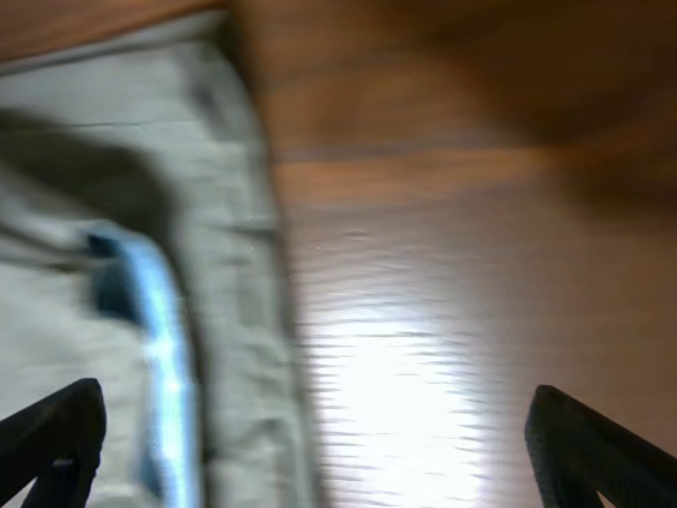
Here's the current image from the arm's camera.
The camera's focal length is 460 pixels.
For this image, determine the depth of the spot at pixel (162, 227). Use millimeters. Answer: 176 mm
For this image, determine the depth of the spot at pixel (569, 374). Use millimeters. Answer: 151 mm
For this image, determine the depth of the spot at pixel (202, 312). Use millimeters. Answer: 181 mm
